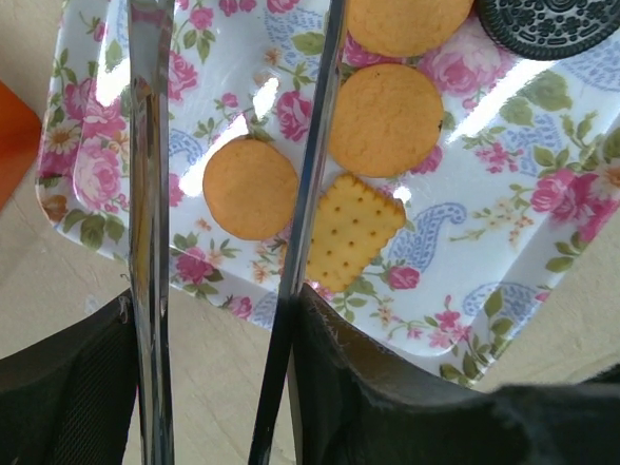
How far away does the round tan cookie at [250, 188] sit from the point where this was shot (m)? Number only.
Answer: 0.19
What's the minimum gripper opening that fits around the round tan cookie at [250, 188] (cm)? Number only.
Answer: 4
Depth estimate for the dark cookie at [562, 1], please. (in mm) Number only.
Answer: 137
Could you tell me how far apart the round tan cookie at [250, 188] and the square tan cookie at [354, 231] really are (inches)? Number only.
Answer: 2
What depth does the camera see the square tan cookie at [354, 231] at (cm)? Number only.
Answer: 18
